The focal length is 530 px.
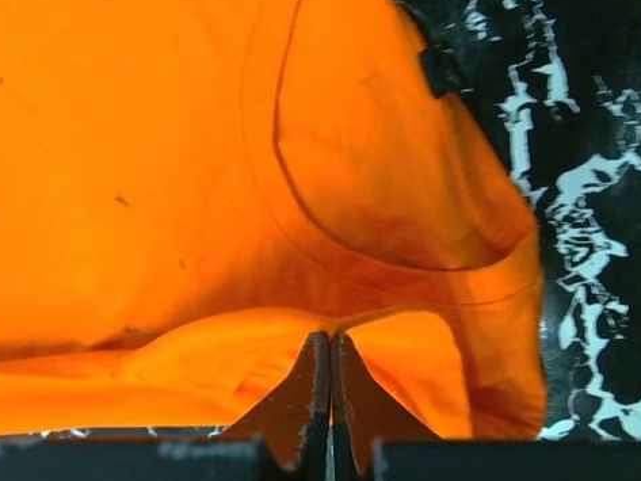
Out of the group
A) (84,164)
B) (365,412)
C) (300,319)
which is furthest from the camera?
(84,164)

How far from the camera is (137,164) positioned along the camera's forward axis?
271 mm

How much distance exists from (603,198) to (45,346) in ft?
1.066

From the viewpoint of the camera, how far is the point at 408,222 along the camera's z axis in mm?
230

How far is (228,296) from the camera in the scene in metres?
0.277

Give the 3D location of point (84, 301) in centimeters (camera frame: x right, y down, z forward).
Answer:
(-13.8, 3.6, 31.2)

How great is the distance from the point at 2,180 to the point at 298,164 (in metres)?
0.181

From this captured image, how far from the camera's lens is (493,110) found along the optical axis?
212 mm

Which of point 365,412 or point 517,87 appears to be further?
point 517,87

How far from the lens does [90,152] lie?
27.9cm

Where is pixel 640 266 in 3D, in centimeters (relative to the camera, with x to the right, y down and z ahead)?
(13.0, 1.0, 21.1)

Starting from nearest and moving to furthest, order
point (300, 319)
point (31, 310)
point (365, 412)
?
point (365, 412)
point (300, 319)
point (31, 310)

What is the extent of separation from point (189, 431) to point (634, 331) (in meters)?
0.239

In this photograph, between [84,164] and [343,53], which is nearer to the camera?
[343,53]

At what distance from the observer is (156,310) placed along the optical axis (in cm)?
29.4

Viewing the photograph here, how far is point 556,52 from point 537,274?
0.087 meters

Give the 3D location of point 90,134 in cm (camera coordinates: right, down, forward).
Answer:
(-11.6, -5.3, 27.5)

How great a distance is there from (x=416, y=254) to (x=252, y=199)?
8.2cm

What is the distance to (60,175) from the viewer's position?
0.951 ft

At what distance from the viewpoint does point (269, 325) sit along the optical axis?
0.247 metres

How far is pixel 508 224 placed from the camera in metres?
0.219

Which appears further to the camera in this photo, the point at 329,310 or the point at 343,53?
the point at 329,310

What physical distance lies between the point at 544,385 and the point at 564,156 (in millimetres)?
100
